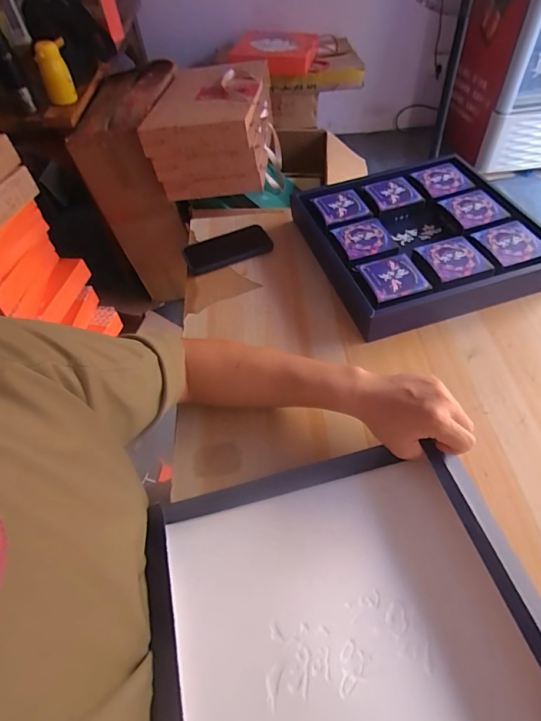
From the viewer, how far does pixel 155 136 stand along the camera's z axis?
1.176m

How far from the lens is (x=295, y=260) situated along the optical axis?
0.755 m

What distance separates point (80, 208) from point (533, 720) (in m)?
2.545

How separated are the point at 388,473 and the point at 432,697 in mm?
200

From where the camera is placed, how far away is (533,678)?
14.13 inches

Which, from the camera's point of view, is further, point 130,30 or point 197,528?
point 130,30

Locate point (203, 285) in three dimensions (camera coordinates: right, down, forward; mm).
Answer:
(-117, -129, 737)

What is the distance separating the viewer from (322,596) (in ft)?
1.420

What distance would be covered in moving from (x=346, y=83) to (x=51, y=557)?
2274 mm

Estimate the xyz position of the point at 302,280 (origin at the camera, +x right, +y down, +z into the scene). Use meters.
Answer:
(0.054, -0.136, 0.721)

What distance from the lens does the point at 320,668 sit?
394mm

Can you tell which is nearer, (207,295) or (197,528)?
(197,528)

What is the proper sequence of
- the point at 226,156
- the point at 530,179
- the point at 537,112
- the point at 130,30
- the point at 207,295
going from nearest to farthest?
the point at 207,295 < the point at 226,156 < the point at 130,30 < the point at 537,112 < the point at 530,179

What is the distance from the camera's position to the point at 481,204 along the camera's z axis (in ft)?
2.432

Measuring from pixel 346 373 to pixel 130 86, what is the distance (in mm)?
1393

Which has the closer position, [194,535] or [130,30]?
[194,535]

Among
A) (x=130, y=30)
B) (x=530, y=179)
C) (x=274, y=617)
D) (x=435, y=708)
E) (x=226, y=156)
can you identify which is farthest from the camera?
(x=530, y=179)

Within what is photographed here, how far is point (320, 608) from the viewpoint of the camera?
16.77 inches

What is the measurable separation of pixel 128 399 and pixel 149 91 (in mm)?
1347

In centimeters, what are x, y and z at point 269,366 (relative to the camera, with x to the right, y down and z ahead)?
(-0.1, 0.7, 50.8)

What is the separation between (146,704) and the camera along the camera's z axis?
13.67 inches

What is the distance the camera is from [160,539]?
438 mm

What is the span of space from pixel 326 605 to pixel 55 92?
1.446 metres
